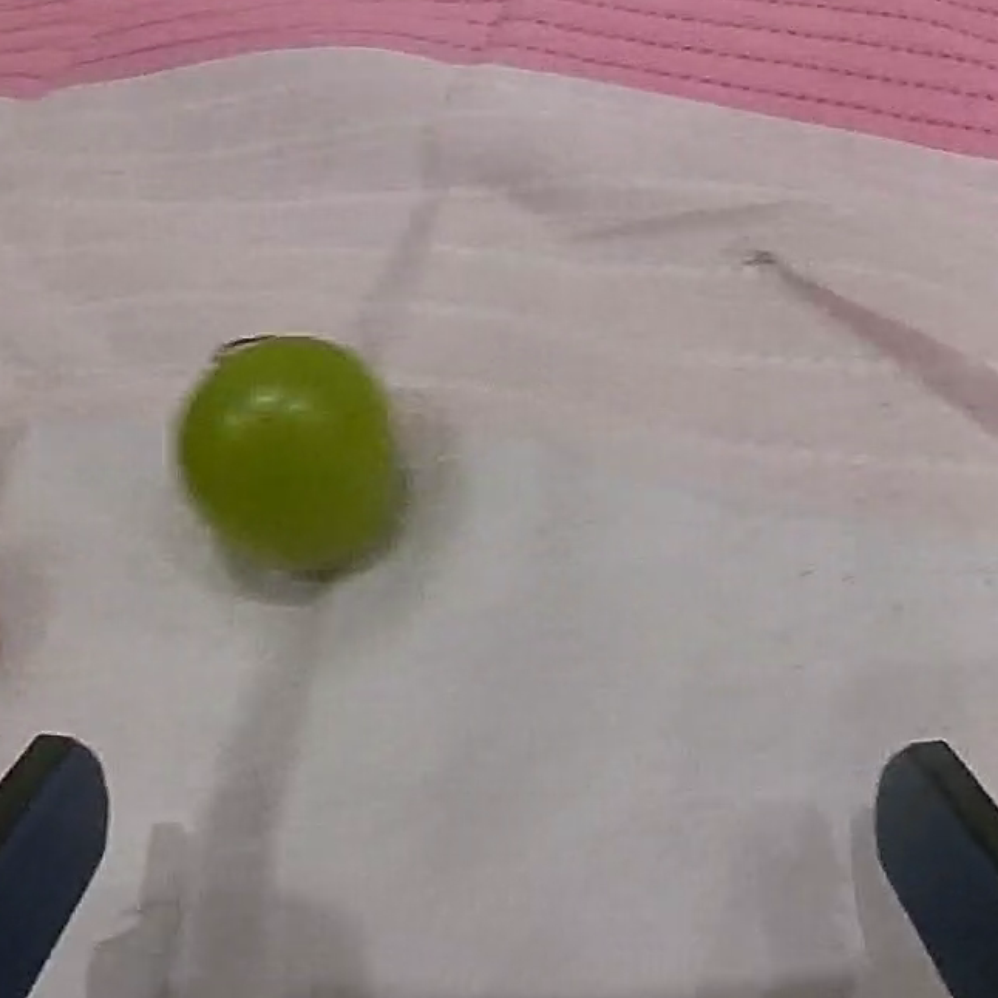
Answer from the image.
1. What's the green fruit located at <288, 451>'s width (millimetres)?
35 millimetres.
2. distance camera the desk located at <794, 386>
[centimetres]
17.0 centimetres.
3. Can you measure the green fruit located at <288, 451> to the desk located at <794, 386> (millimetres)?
93 millimetres.
